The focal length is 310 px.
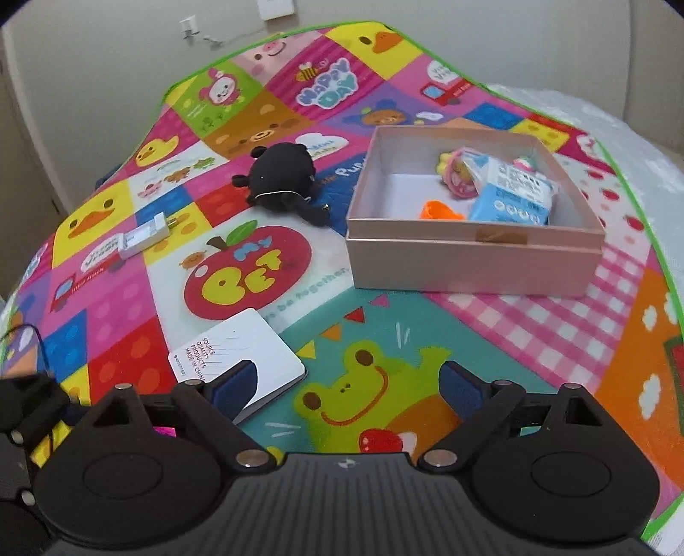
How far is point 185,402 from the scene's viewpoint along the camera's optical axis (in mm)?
71

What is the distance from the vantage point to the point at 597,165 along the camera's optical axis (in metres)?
0.361

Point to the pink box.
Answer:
(470,261)

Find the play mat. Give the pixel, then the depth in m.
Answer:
(492, 342), 0.202 m

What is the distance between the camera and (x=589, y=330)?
189 millimetres

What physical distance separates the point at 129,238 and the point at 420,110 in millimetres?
578

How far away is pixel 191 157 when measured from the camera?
1.914 feet

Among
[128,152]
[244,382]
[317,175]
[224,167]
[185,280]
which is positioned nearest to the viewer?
[244,382]

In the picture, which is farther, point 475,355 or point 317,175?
point 317,175

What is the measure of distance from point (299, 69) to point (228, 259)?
0.567m

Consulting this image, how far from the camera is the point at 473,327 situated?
21.4cm

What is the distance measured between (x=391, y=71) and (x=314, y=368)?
27.05 inches

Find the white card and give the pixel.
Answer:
(240, 355)

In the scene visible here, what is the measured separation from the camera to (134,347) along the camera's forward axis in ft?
0.780

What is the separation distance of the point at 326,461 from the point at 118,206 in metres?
0.639

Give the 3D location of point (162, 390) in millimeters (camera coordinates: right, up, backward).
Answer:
(-144, -81, -204)

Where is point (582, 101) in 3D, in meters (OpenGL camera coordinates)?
(0.846, 0.664, -0.751)

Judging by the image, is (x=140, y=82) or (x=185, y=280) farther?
(x=140, y=82)

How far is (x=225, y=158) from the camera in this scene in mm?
537

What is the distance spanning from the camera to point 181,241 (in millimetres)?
351
